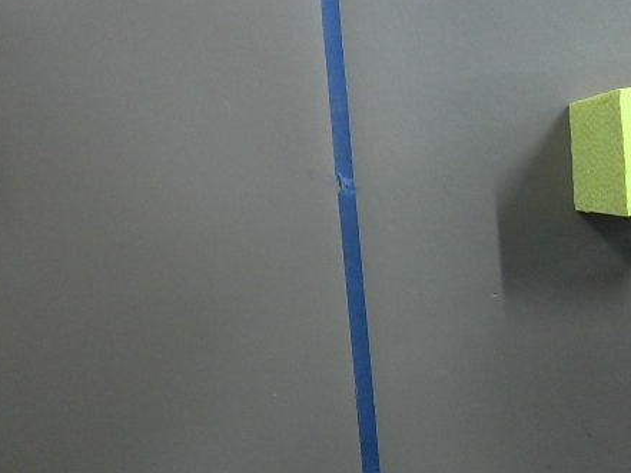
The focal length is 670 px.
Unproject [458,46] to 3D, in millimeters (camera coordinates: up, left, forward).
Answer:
(105, -79, 366)

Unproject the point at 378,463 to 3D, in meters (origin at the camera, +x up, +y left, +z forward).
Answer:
(-0.129, -0.035, 0.386)

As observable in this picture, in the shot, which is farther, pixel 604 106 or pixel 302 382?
pixel 302 382

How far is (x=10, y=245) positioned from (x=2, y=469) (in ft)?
0.427

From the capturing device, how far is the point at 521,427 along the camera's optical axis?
1.262 ft

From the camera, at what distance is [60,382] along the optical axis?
379 mm

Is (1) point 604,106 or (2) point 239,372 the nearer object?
(1) point 604,106

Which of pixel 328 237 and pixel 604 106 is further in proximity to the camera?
pixel 328 237

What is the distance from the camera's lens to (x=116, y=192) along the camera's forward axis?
0.371m

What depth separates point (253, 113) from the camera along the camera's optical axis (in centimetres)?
36.8

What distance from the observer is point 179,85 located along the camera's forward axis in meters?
0.366

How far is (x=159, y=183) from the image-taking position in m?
0.370

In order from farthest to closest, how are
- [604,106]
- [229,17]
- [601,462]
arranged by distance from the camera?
[601,462]
[229,17]
[604,106]

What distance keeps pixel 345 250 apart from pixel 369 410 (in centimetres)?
9.2

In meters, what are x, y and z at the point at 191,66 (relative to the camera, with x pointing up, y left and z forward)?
(0.095, 0.069, 0.365)

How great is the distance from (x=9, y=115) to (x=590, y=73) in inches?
12.77

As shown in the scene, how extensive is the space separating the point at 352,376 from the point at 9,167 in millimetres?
227

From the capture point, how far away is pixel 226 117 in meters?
0.368

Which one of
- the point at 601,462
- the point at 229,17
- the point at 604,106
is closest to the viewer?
the point at 604,106

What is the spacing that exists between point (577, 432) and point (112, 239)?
0.283 m

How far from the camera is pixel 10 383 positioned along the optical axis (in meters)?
0.379

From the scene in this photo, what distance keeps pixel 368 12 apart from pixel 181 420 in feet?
0.831

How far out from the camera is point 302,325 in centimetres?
37.8
